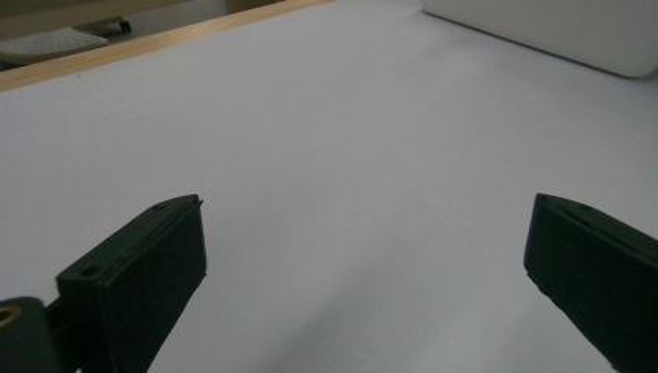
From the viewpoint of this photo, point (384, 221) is 199 mm away.
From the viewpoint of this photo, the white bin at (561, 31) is 344 mm away.
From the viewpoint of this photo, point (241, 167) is 228 mm away.
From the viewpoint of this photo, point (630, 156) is 248 mm away.
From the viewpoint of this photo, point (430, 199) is 212 mm away.
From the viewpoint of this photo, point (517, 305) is 164 mm away.
